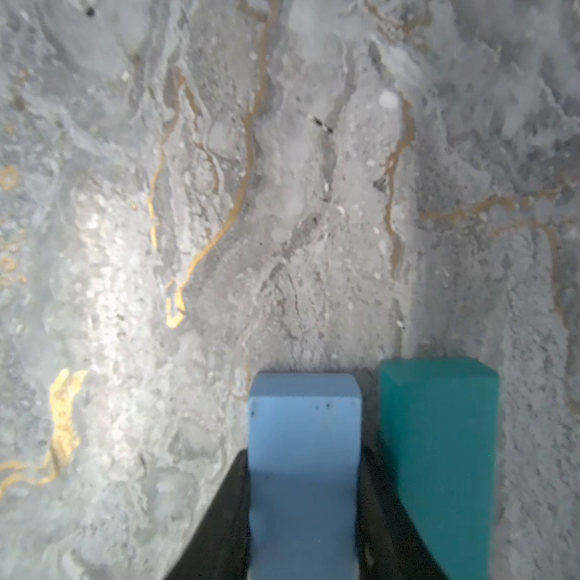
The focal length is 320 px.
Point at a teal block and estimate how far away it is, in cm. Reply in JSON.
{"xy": [438, 407], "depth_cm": 8.2}
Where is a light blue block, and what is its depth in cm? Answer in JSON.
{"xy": [306, 409], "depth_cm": 7.7}
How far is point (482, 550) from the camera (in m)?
0.09
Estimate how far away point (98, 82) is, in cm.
7.8
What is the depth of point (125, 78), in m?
0.08
